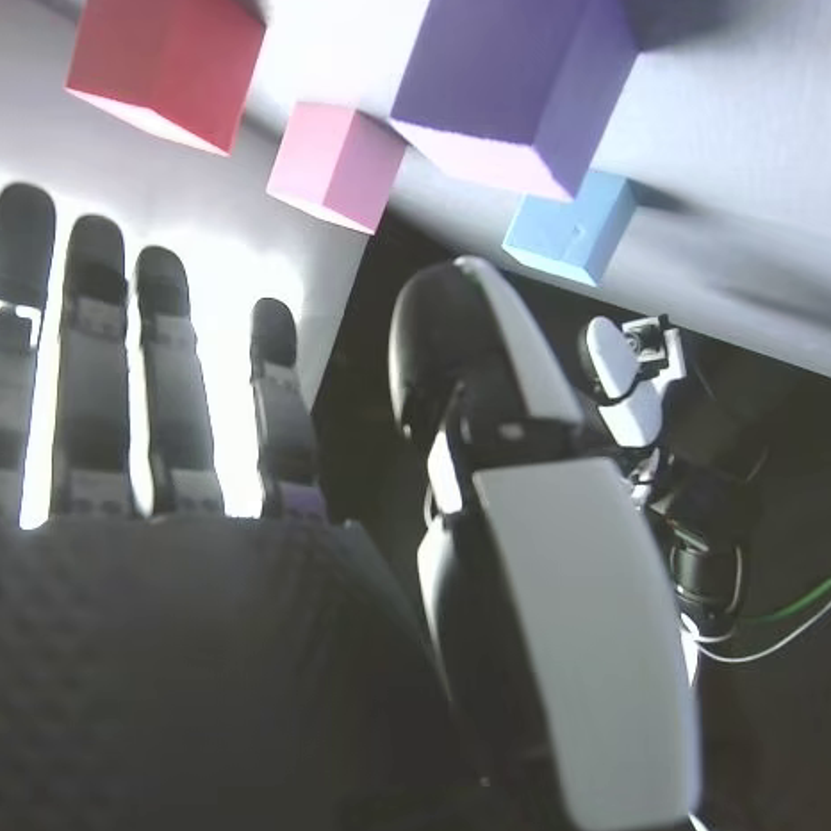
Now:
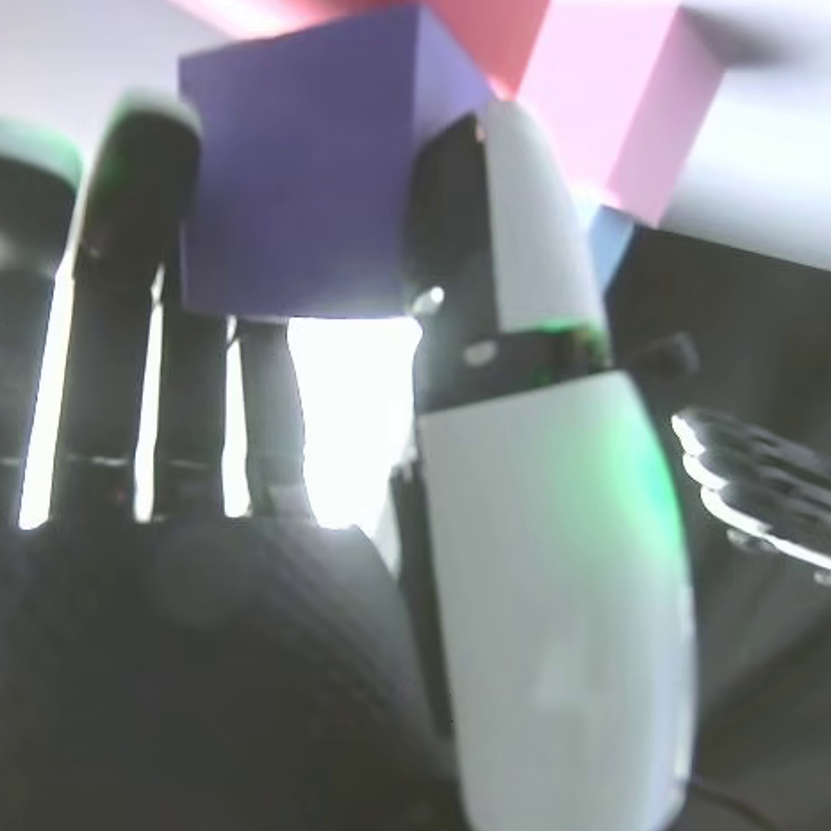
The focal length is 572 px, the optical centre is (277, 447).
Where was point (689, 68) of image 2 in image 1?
[370, 148]
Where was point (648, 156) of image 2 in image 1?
[346, 194]
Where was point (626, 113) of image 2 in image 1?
[324, 170]
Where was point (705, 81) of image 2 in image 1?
[389, 155]
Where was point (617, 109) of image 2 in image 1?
[320, 168]
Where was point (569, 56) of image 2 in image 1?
[299, 138]
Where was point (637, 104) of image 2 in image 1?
[329, 165]
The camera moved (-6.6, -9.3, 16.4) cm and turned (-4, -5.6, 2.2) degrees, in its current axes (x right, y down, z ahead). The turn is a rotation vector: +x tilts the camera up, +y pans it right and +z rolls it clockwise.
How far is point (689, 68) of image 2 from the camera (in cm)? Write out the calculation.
Match in image 1: (370, 148)
Lens distortion: too large to triangulate
Estimated depth ≈ 20.8 cm
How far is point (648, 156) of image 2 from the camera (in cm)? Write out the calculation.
Match in image 1: (346, 194)
Lens distortion: too large to triangulate
Estimated depth ≈ 21.3 cm
